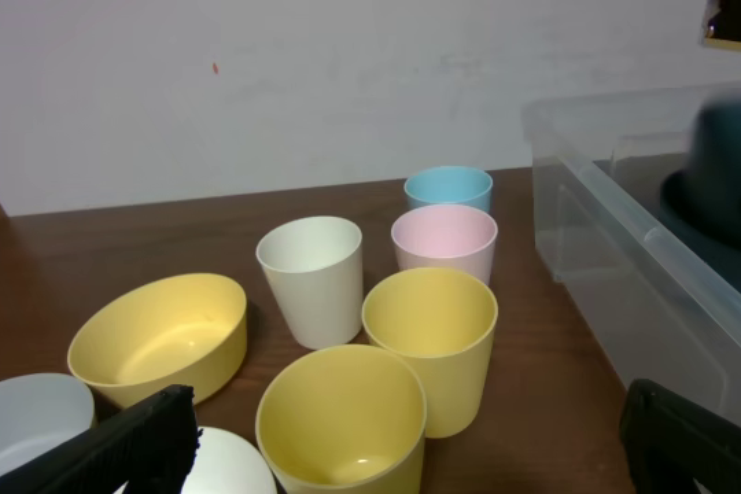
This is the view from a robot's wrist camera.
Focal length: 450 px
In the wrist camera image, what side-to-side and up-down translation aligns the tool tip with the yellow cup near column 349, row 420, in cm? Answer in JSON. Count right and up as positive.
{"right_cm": -2.8, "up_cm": -12.2}
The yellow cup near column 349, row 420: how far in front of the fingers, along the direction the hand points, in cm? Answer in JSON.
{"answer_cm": 10.9}
